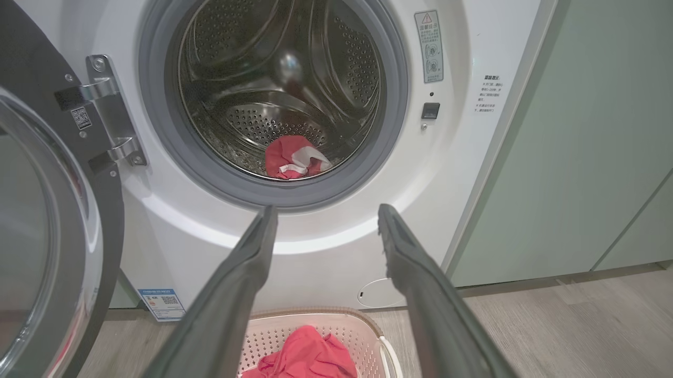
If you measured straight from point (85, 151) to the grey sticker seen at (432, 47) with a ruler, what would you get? around 40.8 centimeters
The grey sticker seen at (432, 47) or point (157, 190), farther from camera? point (157, 190)
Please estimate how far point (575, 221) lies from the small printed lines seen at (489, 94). around 39.7 centimeters
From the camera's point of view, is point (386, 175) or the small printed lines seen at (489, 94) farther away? point (386, 175)
